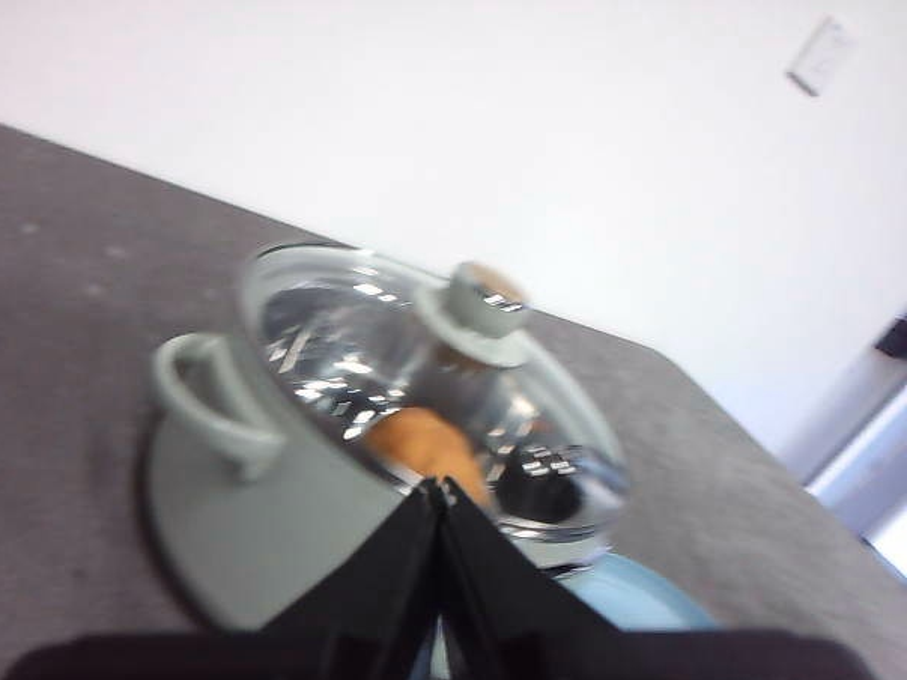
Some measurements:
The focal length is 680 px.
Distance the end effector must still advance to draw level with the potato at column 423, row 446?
21.1 cm
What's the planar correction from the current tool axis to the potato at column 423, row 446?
left 0.7 cm; down 9.8 cm
